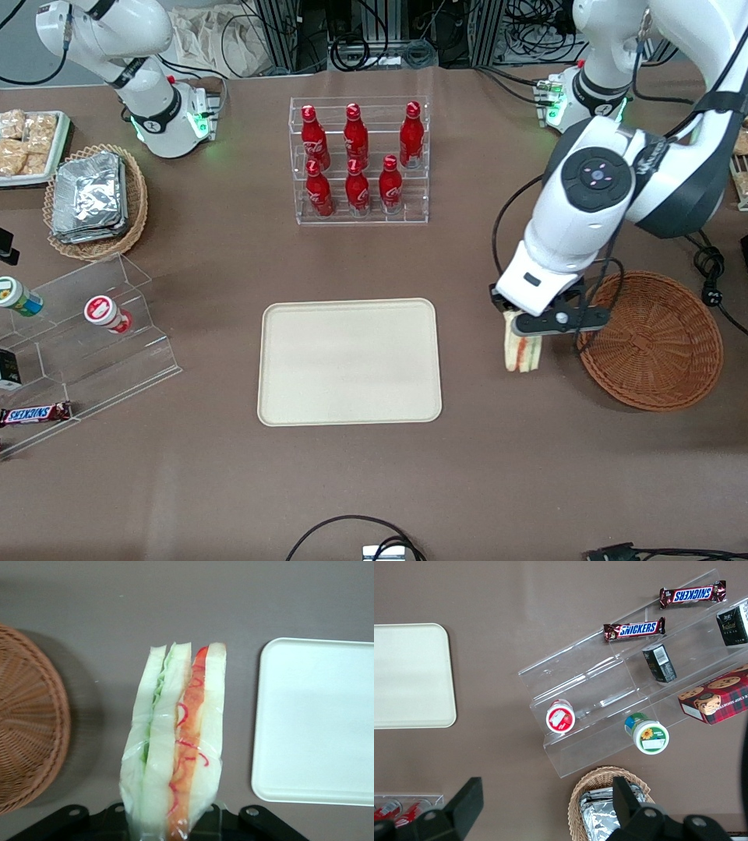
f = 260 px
Need depth of the basket at [13, 717] from the camera. [cm] I'd estimate 41cm.
Need depth of the sandwich at [175, 748] from the camera. [cm] I'd estimate 12cm.
Need depth of pixel [305, 623] from the camera. [cm] I'd estimate 40cm.
Need depth of pixel [177, 688] from the camera. [cm] I'd estimate 15cm.
Need depth of the tray at [332, 722] from the camera. [cm] I'd estimate 41cm.
Need depth of pixel [349, 836] from the camera. [cm] I'd estimate 43cm.
Please tell me the depth of pixel [40, 663] as seen from the camera. [cm] That's 36cm.
